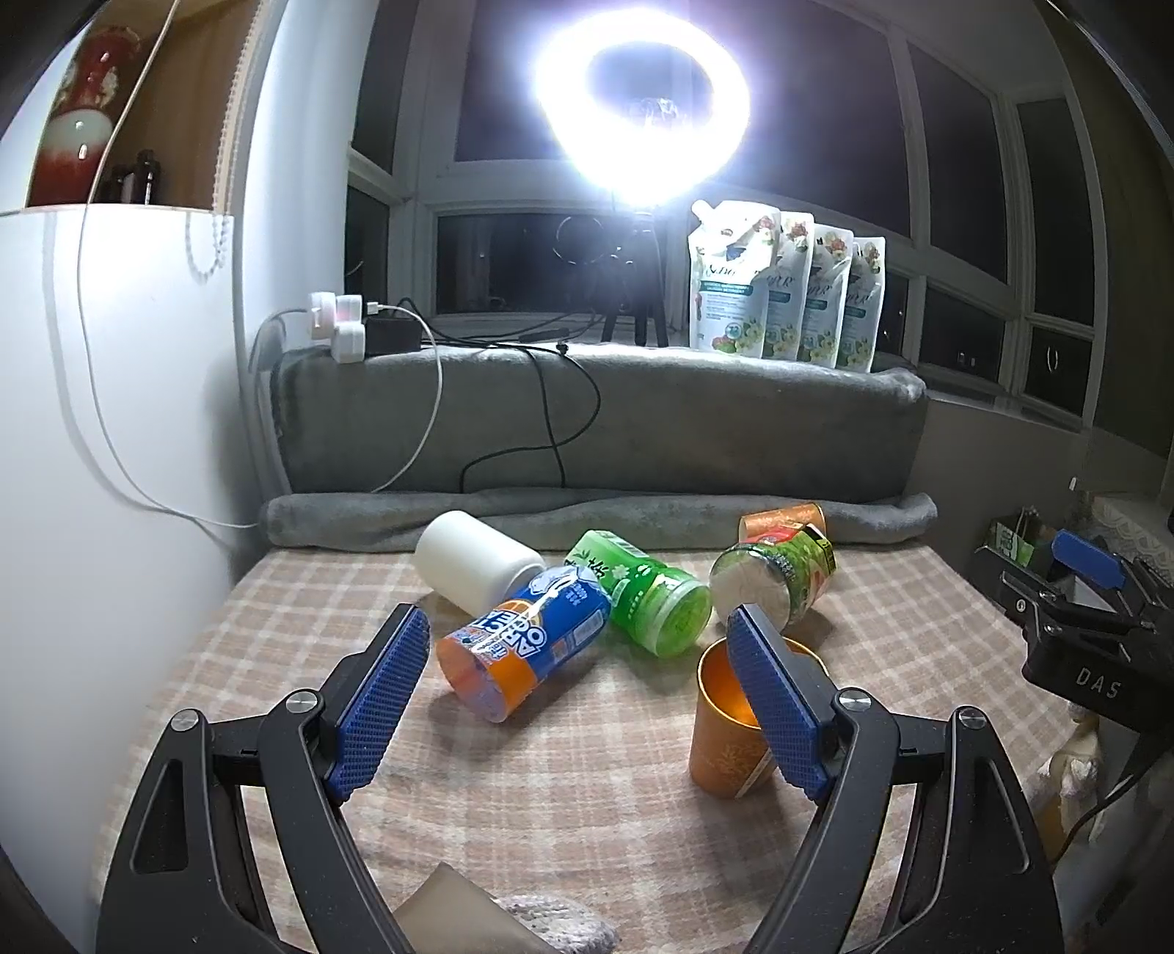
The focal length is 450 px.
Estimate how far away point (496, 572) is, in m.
0.322
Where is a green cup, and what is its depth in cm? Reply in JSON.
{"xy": [662, 604], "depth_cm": 30.1}
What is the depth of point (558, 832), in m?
0.191
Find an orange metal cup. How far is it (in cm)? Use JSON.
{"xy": [805, 511], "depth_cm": 41.7}
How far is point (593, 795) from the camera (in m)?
0.215
